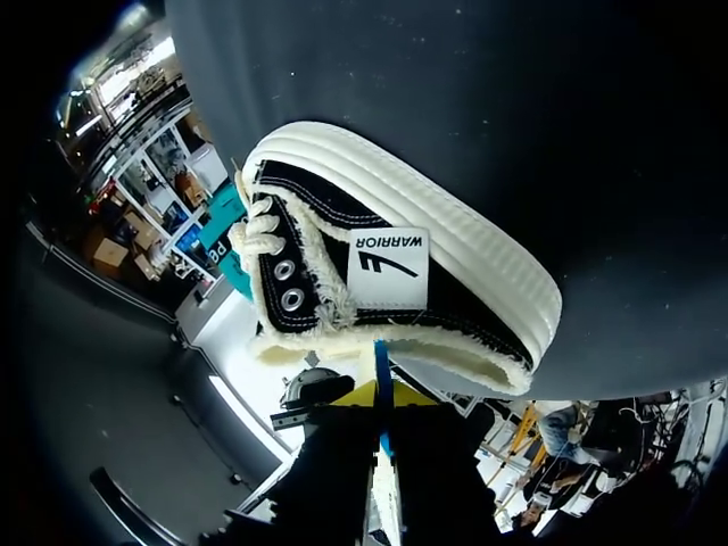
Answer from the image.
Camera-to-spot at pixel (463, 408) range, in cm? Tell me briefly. 122cm, roughly.
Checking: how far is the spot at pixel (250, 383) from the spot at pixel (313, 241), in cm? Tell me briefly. I'd say 345cm.
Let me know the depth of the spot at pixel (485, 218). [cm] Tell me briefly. Somewhere near 9cm.
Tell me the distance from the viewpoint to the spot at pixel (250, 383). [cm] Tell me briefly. About 278cm from the camera.
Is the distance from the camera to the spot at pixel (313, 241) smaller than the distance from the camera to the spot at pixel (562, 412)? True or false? True.
